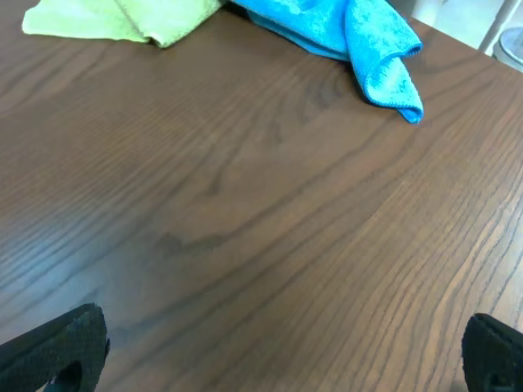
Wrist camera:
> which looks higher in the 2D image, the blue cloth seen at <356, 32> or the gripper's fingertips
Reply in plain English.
The blue cloth seen at <356, 32> is higher in the 2D image.
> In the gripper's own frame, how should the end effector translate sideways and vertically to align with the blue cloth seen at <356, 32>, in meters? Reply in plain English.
To line the gripper up with the blue cloth seen at <356, 32> in its own frame, it should move 0.066 meters right and 0.074 meters up.
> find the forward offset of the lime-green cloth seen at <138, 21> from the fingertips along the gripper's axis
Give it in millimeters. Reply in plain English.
Counting only the direction the gripper points, the lime-green cloth seen at <138, 21> is ahead of the jaw tips by 326 millimeters.
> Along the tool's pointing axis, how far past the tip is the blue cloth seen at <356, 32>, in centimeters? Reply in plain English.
The remaining forward travel before the fingers are even with the blue cloth seen at <356, 32> is 30.8 centimeters.
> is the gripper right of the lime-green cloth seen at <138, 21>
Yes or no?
yes
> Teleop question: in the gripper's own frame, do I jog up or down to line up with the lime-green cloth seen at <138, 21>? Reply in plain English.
For pointing at the lime-green cloth seen at <138, 21>, the required vertical shift in the gripper's own frame is up.
